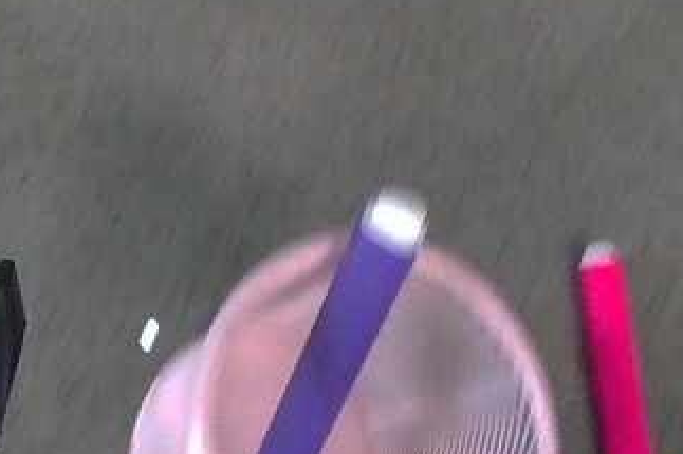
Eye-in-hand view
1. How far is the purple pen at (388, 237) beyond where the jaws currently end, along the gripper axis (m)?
0.066 m.
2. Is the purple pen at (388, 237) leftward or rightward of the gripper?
Right.
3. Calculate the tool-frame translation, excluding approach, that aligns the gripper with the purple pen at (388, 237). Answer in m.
Right 0.015 m, then down 0.042 m.
